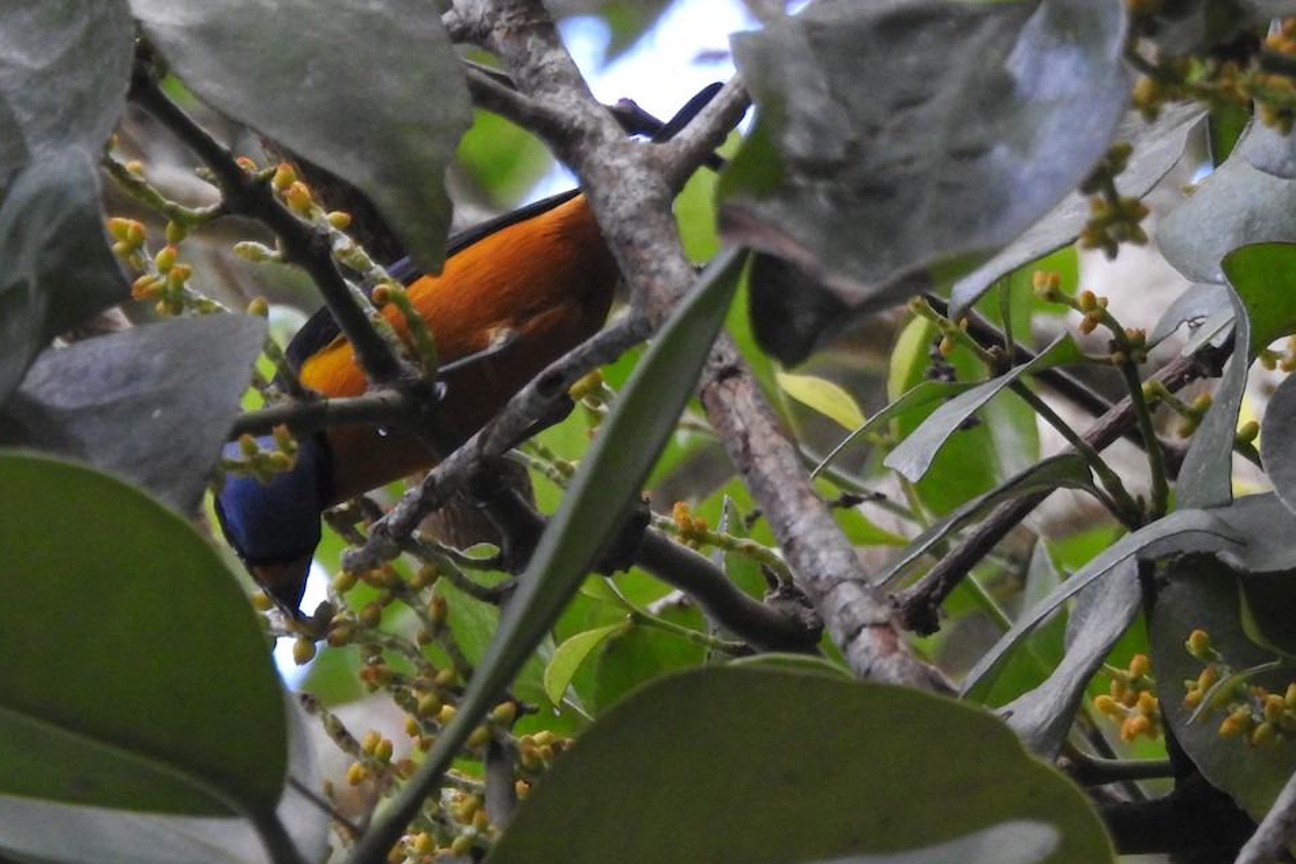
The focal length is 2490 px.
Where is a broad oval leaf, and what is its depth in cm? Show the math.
Location: (912, 139)
Edge pixels: (751, 243), (1122, 4)
Size in pixels = √((1122 - 751)² + (243 - 4)²) = 441 px
Actual size ≈ 6.2 cm
Distance from the camera = focal length × actual size / size in pixels = 2490 × 6.2 / 441 = 35.0 cm
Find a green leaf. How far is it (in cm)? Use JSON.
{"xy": [570, 537], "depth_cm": 33.8}
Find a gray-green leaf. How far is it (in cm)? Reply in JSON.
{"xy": [307, 42], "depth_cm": 40.4}
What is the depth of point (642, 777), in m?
0.35
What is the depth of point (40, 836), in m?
0.35
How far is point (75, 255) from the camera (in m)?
0.37
